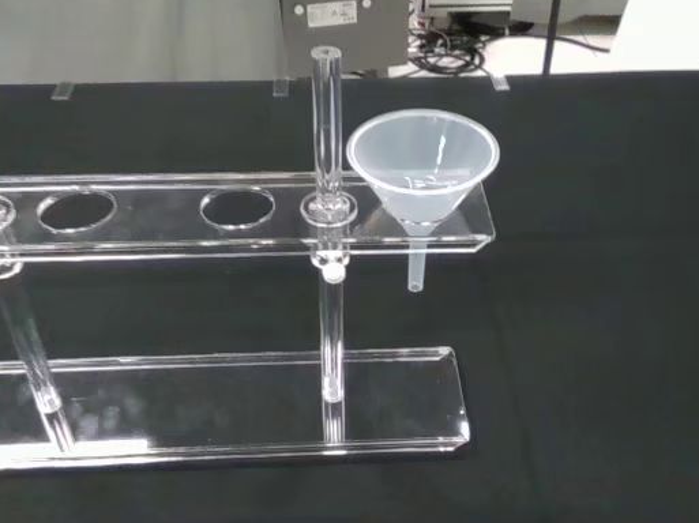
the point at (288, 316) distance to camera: 0.709 metres
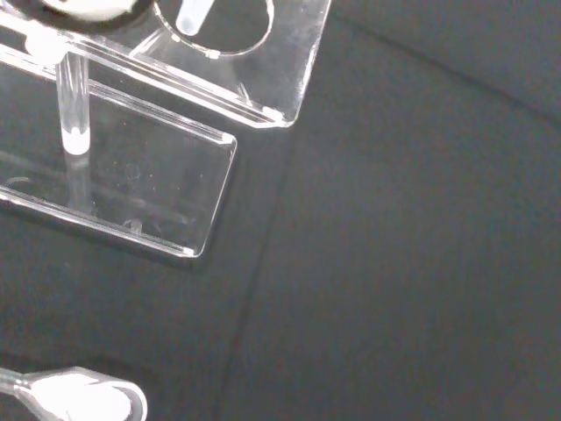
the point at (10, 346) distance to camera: 0.308 metres
